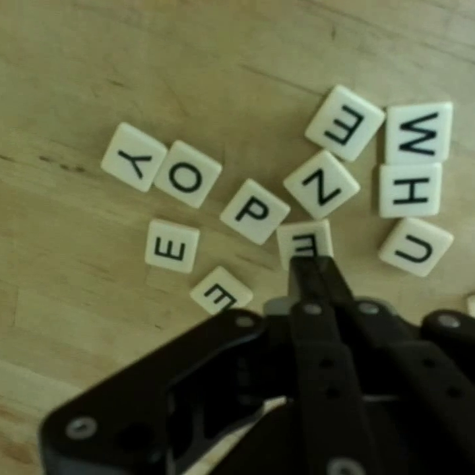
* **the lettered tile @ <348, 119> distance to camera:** 6.0 inches.
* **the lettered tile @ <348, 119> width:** 0.7 inches.
